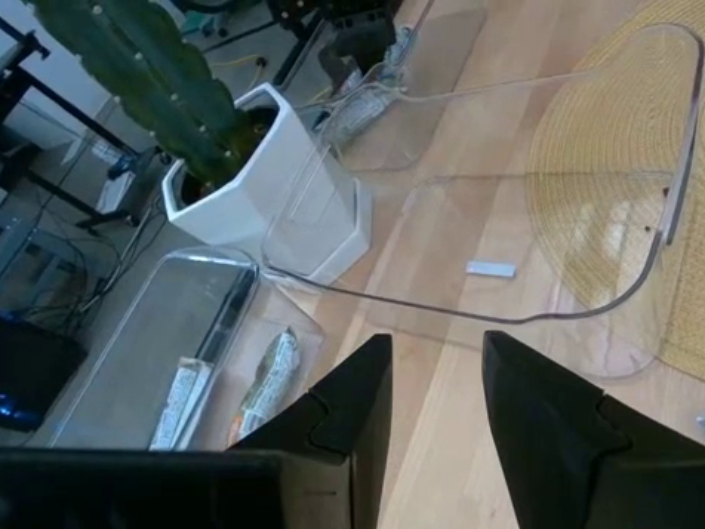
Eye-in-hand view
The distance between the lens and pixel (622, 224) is 32 cm.
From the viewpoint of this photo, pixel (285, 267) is 42 cm away.
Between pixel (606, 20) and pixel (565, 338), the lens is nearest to pixel (565, 338).
